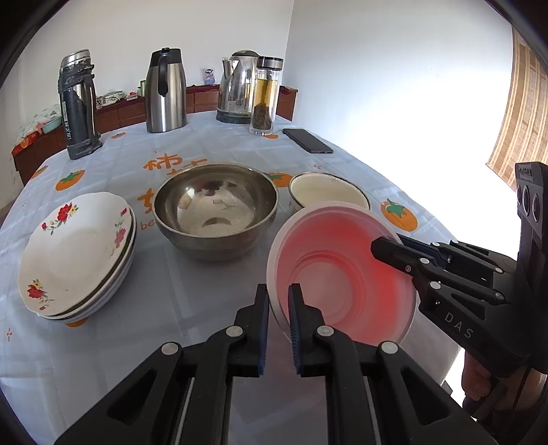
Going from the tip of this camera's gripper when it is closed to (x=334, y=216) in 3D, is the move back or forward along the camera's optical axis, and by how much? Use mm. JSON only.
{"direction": "forward", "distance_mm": 19}

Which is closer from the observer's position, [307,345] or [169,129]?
[307,345]

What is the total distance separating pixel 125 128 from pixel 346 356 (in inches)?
32.96

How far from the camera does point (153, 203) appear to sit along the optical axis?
0.577 ft

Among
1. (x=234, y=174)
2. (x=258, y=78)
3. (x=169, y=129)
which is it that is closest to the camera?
(x=234, y=174)

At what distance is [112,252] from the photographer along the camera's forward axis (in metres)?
0.176

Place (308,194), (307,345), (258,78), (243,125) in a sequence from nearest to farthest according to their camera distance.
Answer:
(307,345), (308,194), (258,78), (243,125)

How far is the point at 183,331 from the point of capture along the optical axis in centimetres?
15.3

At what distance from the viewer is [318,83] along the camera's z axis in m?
1.774

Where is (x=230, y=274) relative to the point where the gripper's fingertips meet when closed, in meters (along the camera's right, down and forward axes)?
(-0.045, 0.003, 0.072)

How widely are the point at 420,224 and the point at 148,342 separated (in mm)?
431

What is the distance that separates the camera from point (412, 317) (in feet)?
0.405

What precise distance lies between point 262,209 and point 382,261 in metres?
0.128

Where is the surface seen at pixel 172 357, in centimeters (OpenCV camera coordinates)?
(-3.6, 4.2, 5.8)

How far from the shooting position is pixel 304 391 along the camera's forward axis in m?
0.131

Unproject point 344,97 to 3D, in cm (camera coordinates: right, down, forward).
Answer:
(62.4, -128.4, 156.8)

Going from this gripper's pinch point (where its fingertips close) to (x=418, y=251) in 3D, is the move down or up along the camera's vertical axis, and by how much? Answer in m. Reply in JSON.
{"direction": "up", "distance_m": 0.023}

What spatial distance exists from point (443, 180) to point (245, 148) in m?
1.370

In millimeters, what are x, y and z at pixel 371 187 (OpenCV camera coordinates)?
(189, -96, 382)

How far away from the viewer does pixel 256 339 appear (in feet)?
0.240

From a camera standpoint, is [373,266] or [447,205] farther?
[447,205]

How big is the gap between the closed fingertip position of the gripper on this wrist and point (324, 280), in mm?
59

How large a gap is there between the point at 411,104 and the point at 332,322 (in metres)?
1.629

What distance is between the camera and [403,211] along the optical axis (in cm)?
34.2

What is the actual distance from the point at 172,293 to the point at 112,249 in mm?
90

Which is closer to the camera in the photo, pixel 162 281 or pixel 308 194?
pixel 162 281

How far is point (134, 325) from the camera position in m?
0.144
